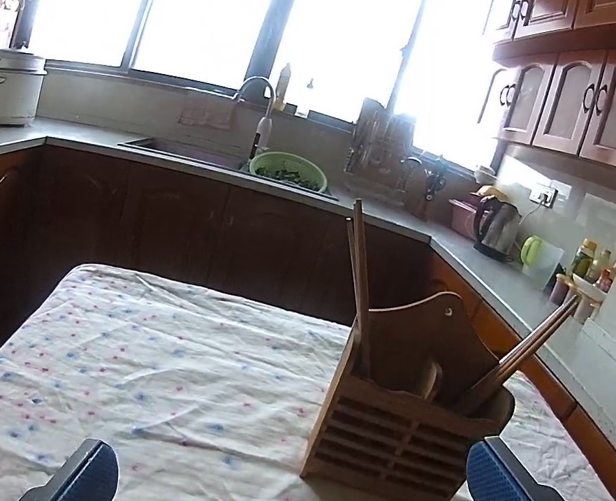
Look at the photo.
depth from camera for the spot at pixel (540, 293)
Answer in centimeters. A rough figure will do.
125 centimeters

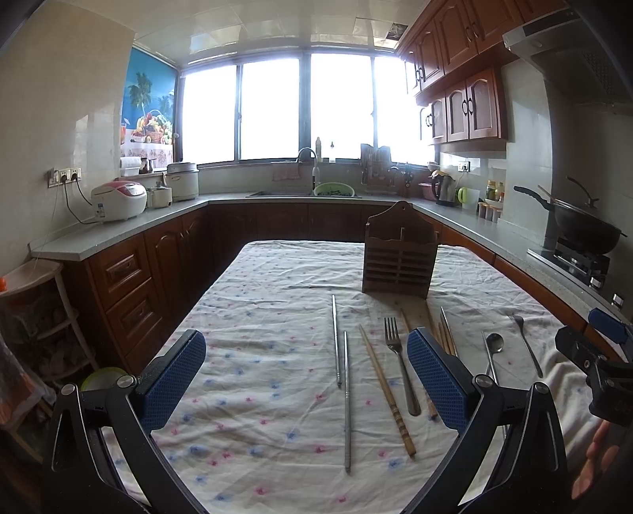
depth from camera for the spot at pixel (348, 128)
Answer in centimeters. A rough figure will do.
204 centimeters

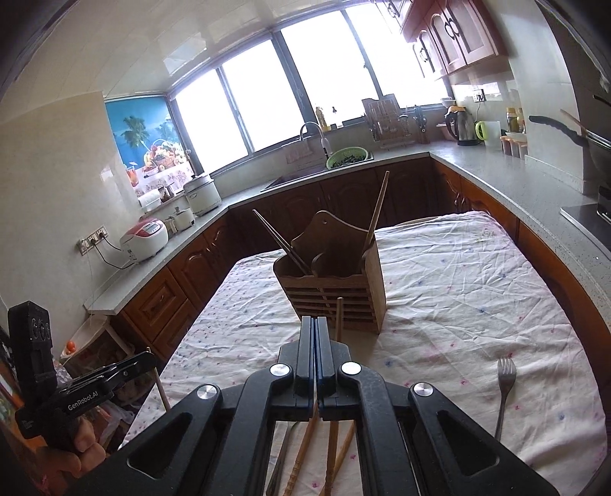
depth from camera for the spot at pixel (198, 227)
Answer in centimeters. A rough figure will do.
139 centimeters

